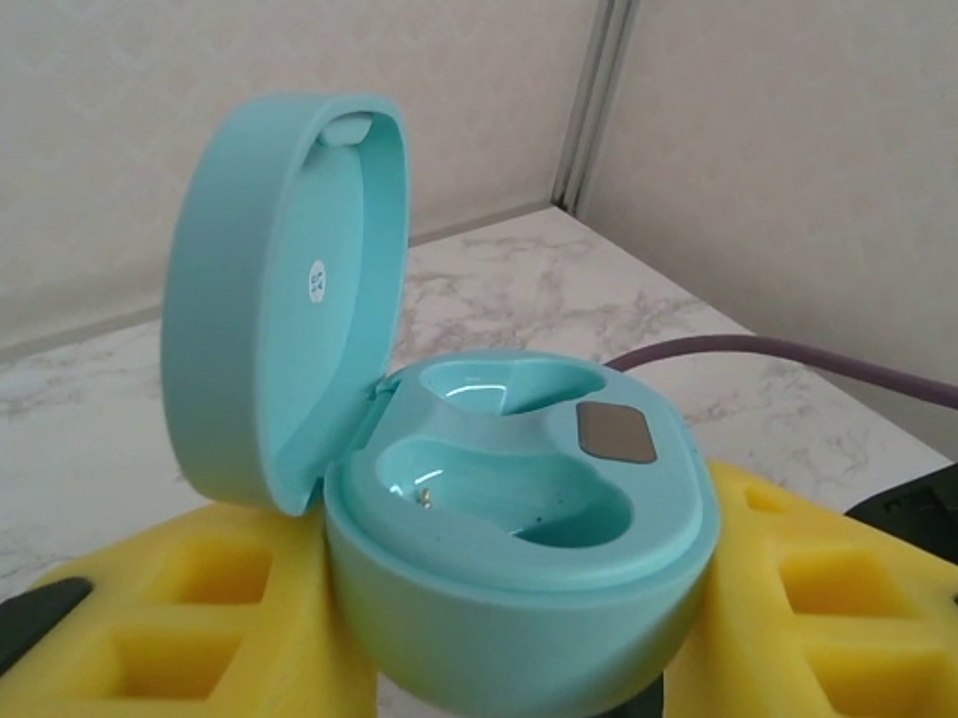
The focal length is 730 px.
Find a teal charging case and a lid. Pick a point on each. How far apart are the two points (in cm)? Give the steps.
Teal charging case: pixel (520, 504), depth ≈ 8.4 cm
Lid: pixel (243, 368), depth ≈ 6.7 cm
Difference across the image ≈ 3.1 cm
Depth difference = 8.4 − 6.7 = 1.7 cm
Total distance = √(difference across the image² + depth difference²) = √(3.1² + 1.7²) = 3.5 cm
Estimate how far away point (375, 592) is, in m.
0.071
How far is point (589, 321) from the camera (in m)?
0.743
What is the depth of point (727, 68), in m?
0.801
